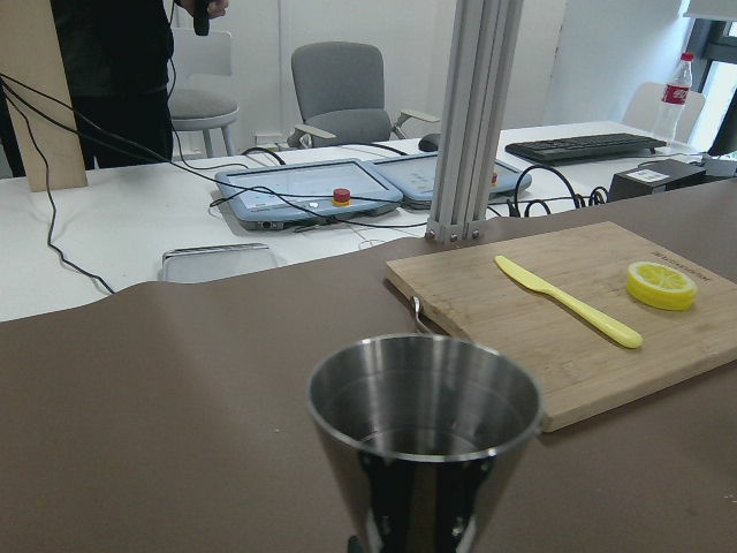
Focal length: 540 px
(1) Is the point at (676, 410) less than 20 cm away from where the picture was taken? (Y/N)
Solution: N
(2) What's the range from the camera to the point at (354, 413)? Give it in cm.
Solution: 18.5 cm or so.
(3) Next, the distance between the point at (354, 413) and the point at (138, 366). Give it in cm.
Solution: Approximately 28.1 cm.
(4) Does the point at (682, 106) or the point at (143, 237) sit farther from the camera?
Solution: It would be the point at (682, 106).
